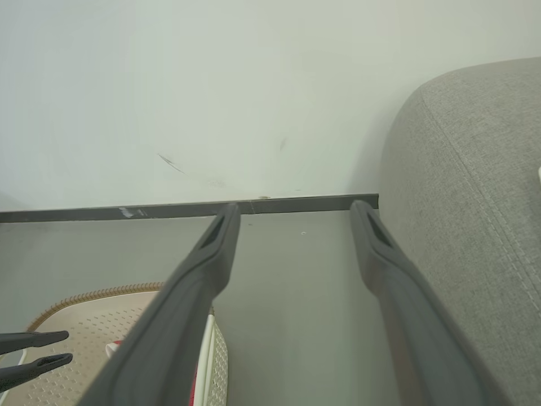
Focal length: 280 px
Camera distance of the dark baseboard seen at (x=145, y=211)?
~73.2 centimeters
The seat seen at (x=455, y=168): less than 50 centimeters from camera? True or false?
true
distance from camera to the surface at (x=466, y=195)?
~20.7 centimeters
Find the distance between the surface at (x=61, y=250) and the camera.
~71.2 centimeters
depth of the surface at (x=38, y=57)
~46.1 centimeters
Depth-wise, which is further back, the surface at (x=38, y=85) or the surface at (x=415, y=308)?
the surface at (x=38, y=85)
